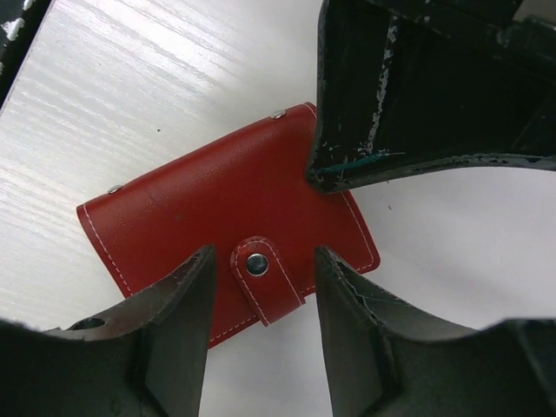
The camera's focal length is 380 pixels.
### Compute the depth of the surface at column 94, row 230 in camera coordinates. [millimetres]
139

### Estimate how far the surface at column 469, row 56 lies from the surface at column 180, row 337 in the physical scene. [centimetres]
9.6

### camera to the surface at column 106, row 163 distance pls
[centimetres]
15.1

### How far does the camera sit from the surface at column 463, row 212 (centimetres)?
20.6

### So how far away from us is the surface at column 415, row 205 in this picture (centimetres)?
19.6

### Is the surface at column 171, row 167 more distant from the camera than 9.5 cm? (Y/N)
Y

